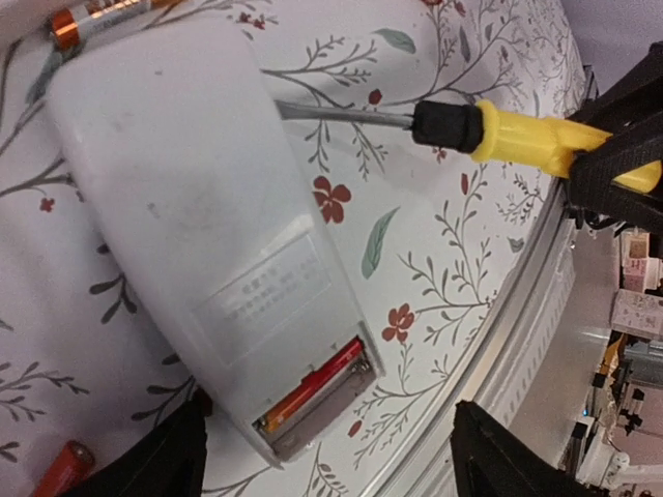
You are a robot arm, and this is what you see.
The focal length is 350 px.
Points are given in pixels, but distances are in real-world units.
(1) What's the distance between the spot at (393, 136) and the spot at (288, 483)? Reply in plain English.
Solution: The 3D distance between the spot at (393, 136) and the spot at (288, 483) comes to 146 millimetres.
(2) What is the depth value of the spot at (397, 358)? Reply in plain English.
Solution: The spot at (397, 358) is at a depth of 148 millimetres.
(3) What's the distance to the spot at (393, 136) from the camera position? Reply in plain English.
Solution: The range from the camera to the spot at (393, 136) is 137 millimetres.
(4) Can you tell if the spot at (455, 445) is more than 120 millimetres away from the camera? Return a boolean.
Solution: False
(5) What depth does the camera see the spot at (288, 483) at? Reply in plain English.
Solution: The distance from the camera to the spot at (288, 483) is 117 millimetres.
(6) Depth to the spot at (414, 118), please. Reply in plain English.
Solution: The image puts the spot at (414, 118) at a depth of 93 millimetres.
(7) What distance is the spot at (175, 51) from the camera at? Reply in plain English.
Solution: The distance from the camera to the spot at (175, 51) is 67 millimetres.
